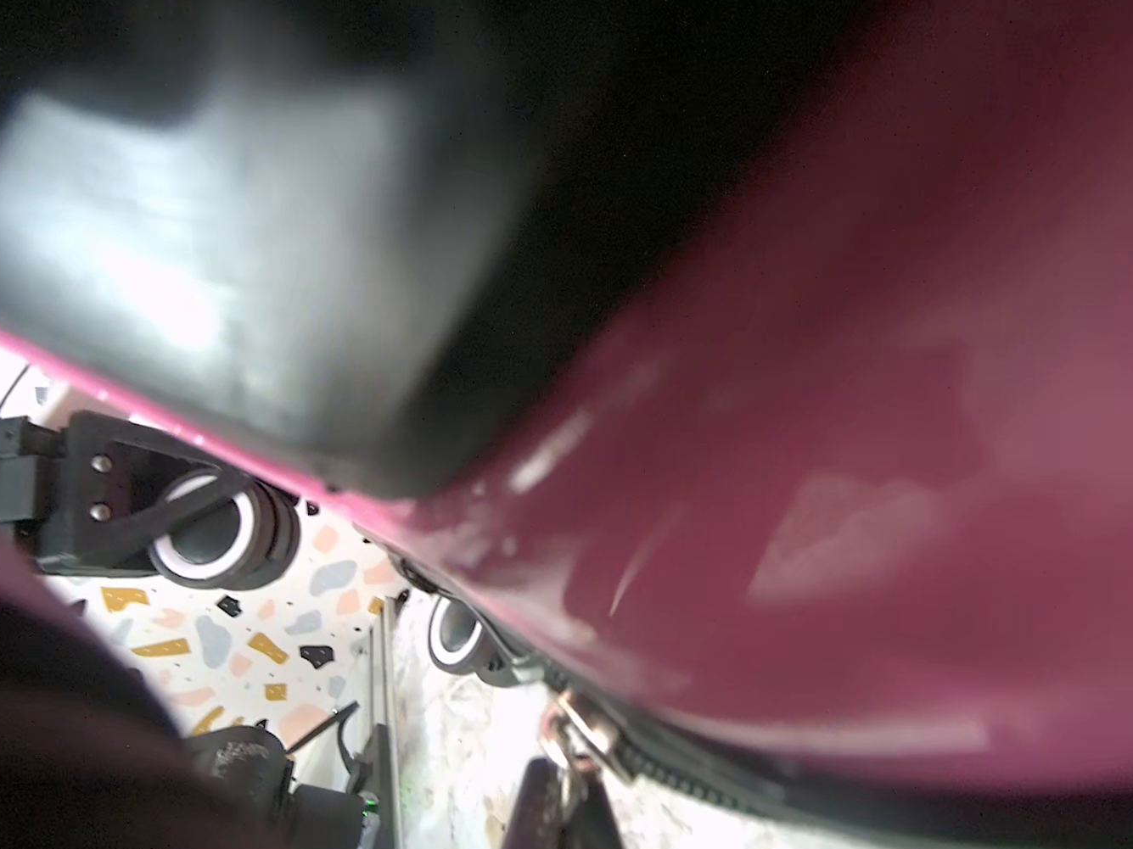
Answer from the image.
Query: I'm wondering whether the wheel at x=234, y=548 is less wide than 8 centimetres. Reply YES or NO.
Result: YES.
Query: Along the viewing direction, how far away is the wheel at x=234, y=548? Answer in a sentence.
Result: The wheel at x=234, y=548 sits 27.3 centimetres from the camera.
